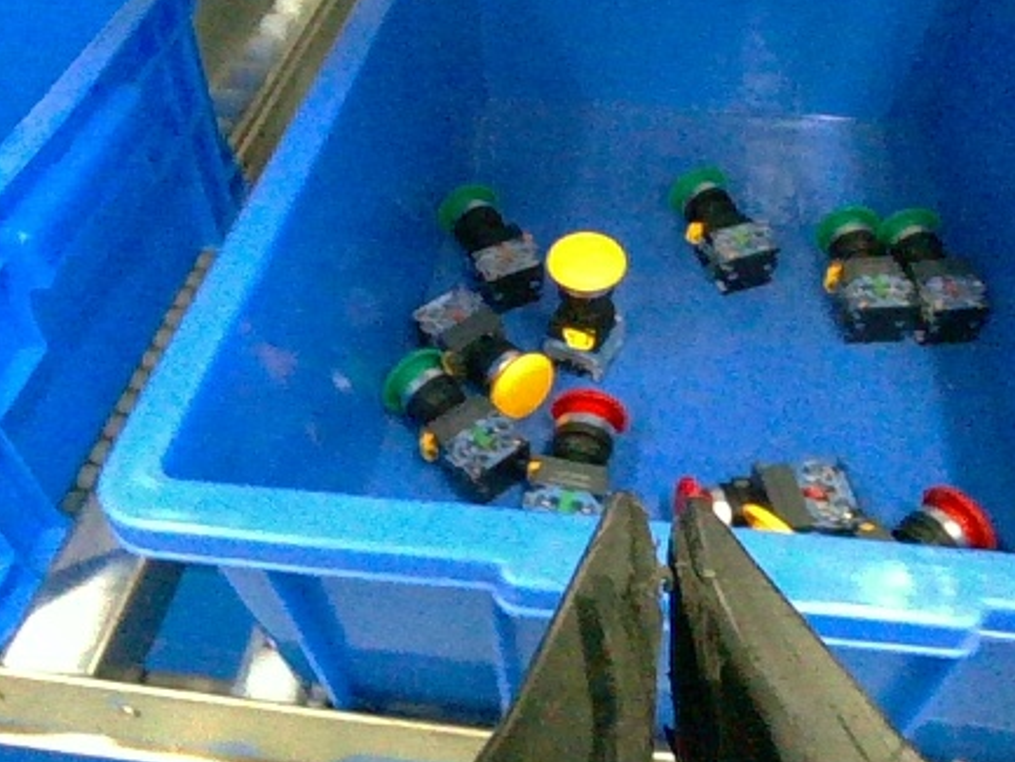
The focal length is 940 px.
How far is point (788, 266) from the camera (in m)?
0.570
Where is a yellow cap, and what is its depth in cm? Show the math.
Location: (584, 263)
Edge pixels: (547, 263), (627, 263)
Size in the image = 627 − 547 = 80 px
True size ≈ 4.3 cm
Distance = focal length × true size / size in the image = 940 × 4.3 / 80 = 50.5 cm
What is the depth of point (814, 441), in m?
0.476
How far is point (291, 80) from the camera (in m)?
0.631
